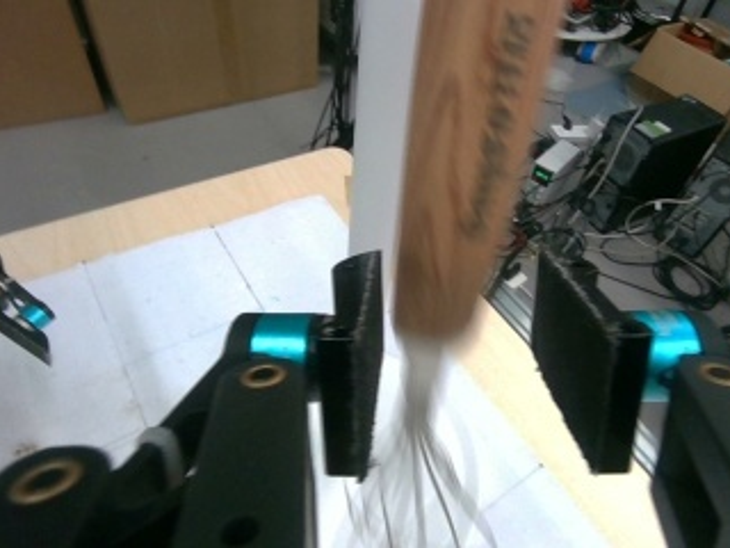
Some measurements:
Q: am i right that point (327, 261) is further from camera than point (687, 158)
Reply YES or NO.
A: NO
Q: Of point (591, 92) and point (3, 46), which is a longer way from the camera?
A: Point (591, 92) is farther.
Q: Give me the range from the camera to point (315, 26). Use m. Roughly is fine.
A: Point (315, 26) sits about 1.8 m away.
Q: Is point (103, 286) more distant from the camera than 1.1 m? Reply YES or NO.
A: NO
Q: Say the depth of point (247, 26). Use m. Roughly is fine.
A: Estimated at 1.7 m.
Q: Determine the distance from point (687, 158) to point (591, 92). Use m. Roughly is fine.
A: The distance is about 0.9 m.
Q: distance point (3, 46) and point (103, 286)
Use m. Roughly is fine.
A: Estimated: 1.4 m.
